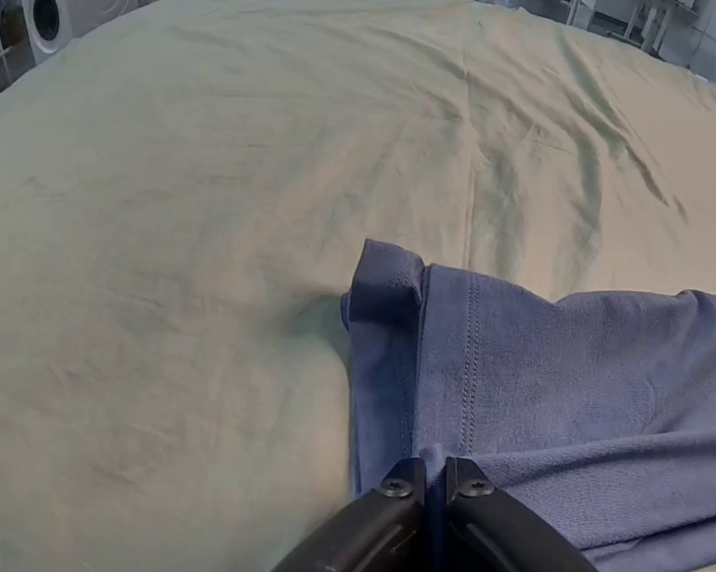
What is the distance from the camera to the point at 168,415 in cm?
14.1

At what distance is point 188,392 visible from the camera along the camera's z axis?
0.485 feet

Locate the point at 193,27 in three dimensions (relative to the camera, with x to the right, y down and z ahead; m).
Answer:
(-0.293, -0.419, 0.509)

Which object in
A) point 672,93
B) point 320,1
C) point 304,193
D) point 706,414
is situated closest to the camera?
point 706,414

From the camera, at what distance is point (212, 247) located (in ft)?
0.643

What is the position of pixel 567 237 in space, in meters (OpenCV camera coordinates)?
(0.124, -0.030, 0.203)

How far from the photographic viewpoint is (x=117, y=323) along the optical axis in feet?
0.551

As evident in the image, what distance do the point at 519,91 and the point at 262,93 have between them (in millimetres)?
257

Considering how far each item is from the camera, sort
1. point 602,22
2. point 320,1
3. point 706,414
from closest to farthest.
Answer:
point 706,414 → point 320,1 → point 602,22

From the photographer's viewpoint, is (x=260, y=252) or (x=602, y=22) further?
(x=602, y=22)

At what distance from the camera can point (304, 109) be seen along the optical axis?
29.3 centimetres

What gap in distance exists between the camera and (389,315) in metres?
0.157

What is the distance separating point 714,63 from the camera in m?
1.742

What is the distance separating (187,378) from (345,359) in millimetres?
69

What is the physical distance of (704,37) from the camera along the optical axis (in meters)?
1.834

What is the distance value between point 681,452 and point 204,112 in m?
0.393

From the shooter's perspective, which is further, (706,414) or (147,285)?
(147,285)

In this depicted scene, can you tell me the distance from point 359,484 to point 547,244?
0.163 meters

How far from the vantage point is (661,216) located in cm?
22.3

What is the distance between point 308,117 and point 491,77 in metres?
0.215

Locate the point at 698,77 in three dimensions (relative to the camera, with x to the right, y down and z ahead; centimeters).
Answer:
(90.5, -61.2, 65.3)

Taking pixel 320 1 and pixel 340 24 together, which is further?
pixel 320 1
